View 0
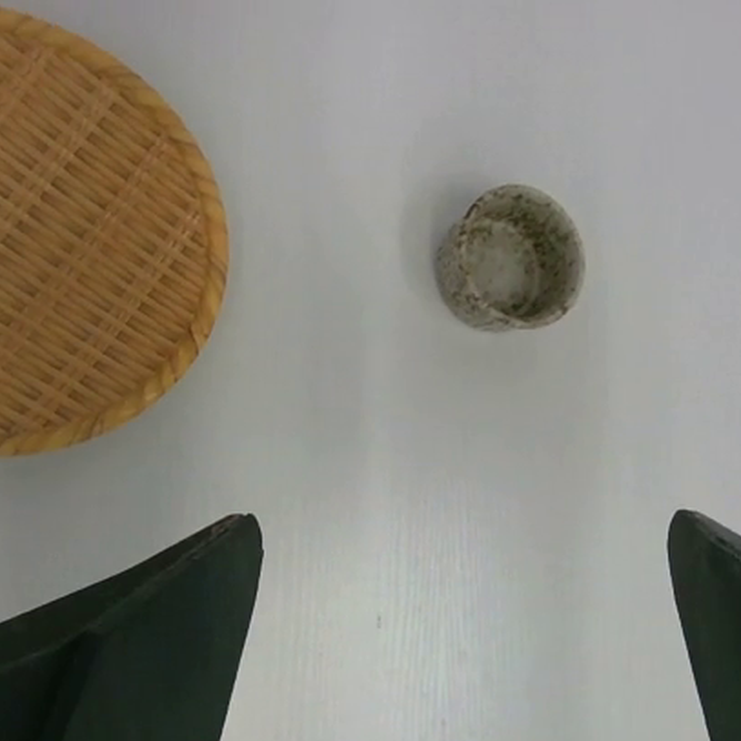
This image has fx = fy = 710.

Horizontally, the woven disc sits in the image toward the left.
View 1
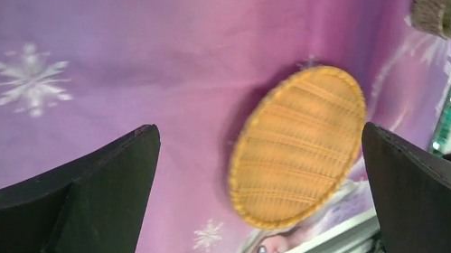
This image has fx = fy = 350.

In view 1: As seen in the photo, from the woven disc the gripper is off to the left.
